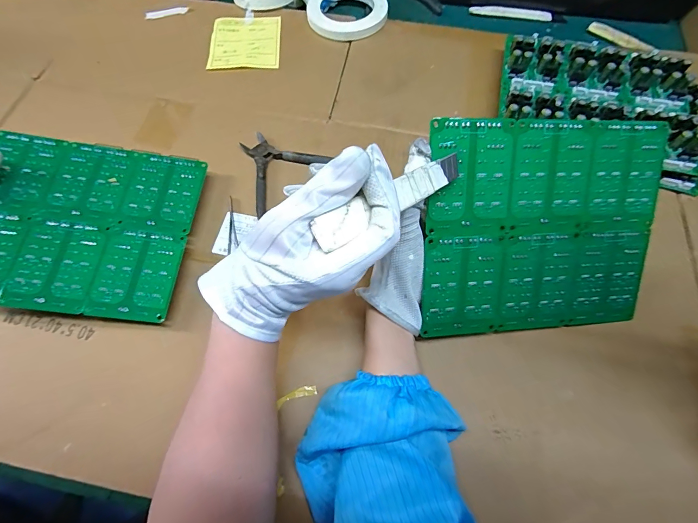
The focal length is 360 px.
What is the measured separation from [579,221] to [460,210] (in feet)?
0.360

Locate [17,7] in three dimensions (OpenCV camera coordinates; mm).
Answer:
(-490, -375, 531)

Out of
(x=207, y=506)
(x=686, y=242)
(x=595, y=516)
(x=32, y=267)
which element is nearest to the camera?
(x=207, y=506)

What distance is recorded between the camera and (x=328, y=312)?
13.43 inches

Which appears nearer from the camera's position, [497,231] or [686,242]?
[497,231]

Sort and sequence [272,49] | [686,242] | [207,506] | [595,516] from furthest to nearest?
[272,49], [686,242], [595,516], [207,506]

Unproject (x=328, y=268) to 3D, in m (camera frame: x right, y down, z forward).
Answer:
(-0.012, 0.004, 0.206)

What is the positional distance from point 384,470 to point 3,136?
474 millimetres

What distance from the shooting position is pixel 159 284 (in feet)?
1.099

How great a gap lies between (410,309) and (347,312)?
6.7 cm

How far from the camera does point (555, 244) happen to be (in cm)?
30.7

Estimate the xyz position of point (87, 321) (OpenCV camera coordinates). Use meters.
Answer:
(-0.248, 0.057, 0.340)

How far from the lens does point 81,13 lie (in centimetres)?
52.9

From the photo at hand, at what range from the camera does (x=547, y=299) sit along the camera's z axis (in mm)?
319

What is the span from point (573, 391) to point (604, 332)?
6.8 cm

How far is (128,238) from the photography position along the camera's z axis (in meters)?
0.347

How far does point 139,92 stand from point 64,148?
0.460ft

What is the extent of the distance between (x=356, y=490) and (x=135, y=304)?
0.244m

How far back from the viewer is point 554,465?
0.951ft

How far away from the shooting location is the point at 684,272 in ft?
1.177

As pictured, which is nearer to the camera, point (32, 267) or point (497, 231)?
point (497, 231)

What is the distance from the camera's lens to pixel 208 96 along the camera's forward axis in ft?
1.502

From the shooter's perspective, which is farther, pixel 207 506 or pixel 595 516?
pixel 595 516
